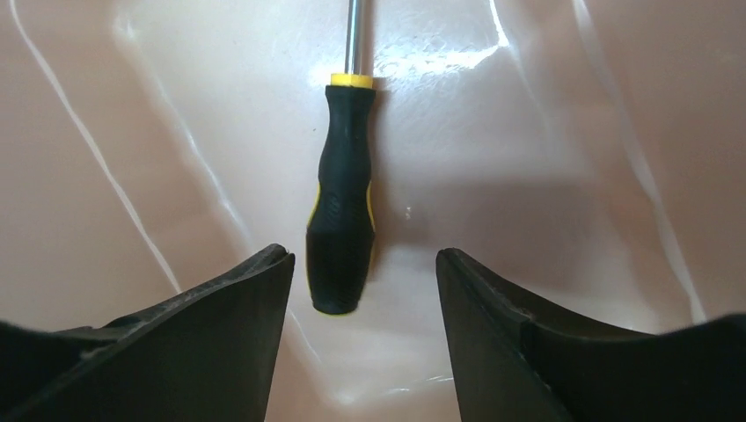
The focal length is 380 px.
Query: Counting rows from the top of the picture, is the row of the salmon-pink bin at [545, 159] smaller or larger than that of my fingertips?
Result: Smaller.
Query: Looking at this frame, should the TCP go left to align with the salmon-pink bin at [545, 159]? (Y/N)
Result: N.
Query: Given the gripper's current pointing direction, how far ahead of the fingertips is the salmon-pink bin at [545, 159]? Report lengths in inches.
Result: 1.0 in.
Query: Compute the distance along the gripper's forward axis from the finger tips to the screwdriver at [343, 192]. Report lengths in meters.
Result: 0.022 m.
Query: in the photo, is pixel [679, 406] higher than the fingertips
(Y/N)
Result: N.
